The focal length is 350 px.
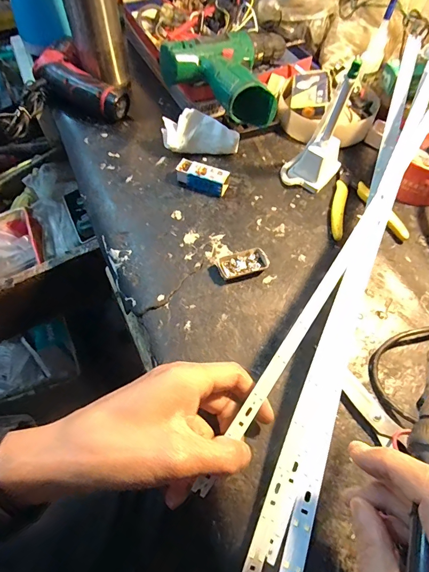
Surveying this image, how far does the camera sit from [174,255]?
1.210 ft

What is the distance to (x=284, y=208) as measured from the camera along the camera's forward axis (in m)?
0.411

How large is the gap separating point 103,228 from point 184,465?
279 millimetres

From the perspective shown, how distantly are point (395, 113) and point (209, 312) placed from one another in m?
0.314

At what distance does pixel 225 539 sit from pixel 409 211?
0.393 metres

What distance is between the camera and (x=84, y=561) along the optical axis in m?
0.395

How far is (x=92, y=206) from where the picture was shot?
0.409 metres

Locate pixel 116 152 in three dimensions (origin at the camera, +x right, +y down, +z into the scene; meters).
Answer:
(-0.128, -0.174, 0.458)

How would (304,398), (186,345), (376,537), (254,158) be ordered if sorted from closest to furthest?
(376,537)
(304,398)
(186,345)
(254,158)

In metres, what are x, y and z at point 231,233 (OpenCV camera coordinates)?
(0.018, -0.058, 0.386)

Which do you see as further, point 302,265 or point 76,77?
point 76,77

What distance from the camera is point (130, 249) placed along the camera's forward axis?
374mm

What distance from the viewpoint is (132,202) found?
40.7 centimetres

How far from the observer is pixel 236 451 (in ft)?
0.741

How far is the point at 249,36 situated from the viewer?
0.452 meters

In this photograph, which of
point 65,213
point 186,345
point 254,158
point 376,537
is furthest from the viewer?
point 65,213

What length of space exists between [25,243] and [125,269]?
217 millimetres

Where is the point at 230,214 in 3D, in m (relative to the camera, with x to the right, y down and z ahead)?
(0.018, -0.081, 0.402)

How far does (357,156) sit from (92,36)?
0.392m

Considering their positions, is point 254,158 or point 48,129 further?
point 48,129

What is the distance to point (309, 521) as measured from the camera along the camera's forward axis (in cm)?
25.0

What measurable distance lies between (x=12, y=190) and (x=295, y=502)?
0.647 metres
